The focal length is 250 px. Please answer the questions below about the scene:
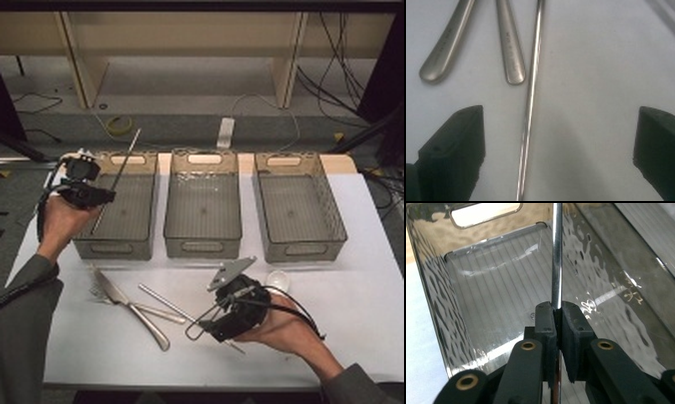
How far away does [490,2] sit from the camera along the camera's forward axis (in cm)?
18.6

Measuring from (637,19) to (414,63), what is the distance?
16.0cm

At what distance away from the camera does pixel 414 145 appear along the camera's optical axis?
15.1 cm

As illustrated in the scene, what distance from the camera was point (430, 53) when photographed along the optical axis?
6.63 inches

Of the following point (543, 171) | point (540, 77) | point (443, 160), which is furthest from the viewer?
point (540, 77)

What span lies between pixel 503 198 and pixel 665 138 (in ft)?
0.315

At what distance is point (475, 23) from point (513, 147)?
0.095 meters

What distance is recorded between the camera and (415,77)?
167 millimetres

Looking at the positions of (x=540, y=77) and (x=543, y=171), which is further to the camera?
(x=540, y=77)

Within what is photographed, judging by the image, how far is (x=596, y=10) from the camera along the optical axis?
182 millimetres

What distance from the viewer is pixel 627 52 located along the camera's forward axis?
0.170m

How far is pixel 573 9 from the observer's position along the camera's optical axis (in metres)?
0.183

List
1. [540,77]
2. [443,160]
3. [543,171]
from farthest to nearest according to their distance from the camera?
[540,77] → [543,171] → [443,160]

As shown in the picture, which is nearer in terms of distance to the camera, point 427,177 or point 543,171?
point 427,177

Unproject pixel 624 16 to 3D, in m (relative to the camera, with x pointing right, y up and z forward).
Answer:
(0.060, 0.060, 0.180)

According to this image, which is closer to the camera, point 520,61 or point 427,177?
point 427,177

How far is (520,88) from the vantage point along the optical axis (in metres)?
0.163

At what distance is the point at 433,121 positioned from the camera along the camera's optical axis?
0.156 metres

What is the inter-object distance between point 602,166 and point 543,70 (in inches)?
2.80

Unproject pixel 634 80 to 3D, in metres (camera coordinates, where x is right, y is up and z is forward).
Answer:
(0.061, 0.013, 0.163)

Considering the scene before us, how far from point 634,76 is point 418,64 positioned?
0.145m

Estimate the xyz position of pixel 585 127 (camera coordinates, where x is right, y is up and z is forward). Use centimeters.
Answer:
(2.7, -1.7, 15.3)

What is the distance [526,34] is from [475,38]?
37mm
